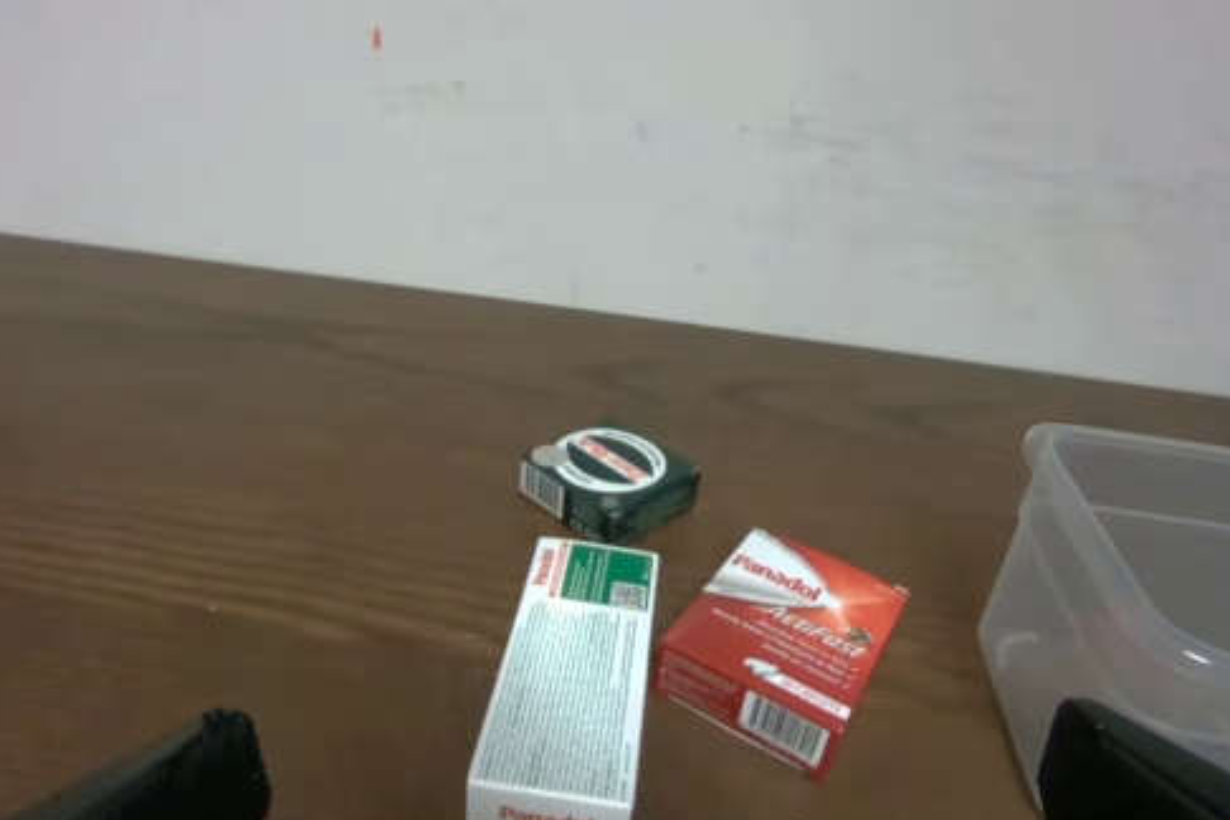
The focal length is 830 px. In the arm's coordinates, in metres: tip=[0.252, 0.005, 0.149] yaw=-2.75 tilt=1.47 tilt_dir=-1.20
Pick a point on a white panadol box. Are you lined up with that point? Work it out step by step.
White panadol box: at (573, 684)
Spot straight below the gripper: below the image
Gap right in the image ≈ -0.001 m
Gap up in the image ≈ 0.134 m
Image right, in the arm's axes = (cos(yaw), sin(yaw)) = (cos(-2.75), sin(-2.75)) = (-0.924, -0.382)
Image up, in the arm's axes = (-sin(yaw), cos(yaw)) = (0.382, -0.924)
Move = gap right × image right + gap up × image up = -0.001 × (-0.924, -0.382) + 0.134 × (0.382, -0.924) = (0.052, -0.123) m
Target = tip + move = (0.252, 0.005) + (0.052, -0.123) = (0.304, -0.118) m
Distance to move = √(0.052² + (-0.123)²) = 0.134 m
Lined up (within 0.02 m)? 0.134 ≥ 0.02, so no
